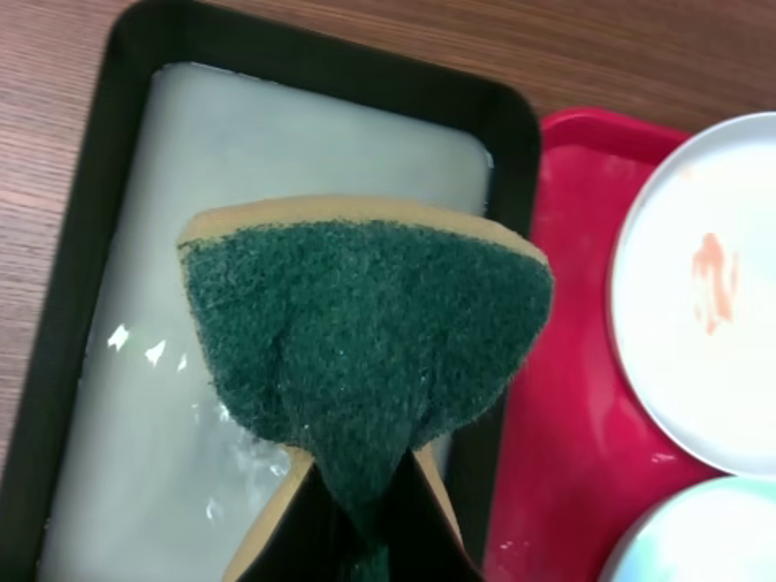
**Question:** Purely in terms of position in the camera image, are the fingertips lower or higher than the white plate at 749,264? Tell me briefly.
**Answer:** The fingertips are lower in the camera image.

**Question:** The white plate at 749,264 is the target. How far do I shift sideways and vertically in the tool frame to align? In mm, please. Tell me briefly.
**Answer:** Go 214 mm right and 42 mm down.

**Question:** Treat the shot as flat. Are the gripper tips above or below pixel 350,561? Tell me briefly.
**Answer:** In the shot, the gripper tips are above pixel 350,561.

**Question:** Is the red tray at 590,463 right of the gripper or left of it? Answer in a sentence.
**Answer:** From the hand's current position, the red tray is to the right.

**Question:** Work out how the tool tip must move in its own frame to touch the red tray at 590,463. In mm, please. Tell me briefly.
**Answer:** It's 116 mm right, 126 mm down and 134 mm forward.

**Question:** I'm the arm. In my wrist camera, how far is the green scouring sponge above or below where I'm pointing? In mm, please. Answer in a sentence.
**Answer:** Looking through the wrist camera, the vertical separation between the gripper's forward line and the green scouring sponge is 39 mm up.

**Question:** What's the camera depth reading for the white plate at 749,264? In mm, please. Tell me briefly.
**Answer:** The depth of the white plate at 749,264 is 291 mm.

